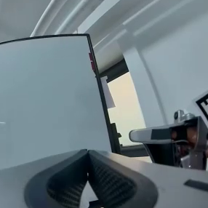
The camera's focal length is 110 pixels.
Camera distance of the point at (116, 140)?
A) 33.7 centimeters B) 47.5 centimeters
B
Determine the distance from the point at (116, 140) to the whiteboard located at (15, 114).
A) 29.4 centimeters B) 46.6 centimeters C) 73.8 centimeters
B
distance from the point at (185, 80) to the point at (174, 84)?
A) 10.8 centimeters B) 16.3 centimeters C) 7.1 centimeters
C
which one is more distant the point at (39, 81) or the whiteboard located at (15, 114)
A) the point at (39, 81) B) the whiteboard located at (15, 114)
A
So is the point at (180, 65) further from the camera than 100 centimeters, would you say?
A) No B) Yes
A
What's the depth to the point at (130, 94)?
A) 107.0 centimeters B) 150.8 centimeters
A
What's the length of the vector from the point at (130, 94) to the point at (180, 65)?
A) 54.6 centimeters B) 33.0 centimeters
A
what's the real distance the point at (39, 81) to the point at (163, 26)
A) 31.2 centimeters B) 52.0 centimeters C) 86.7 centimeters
C
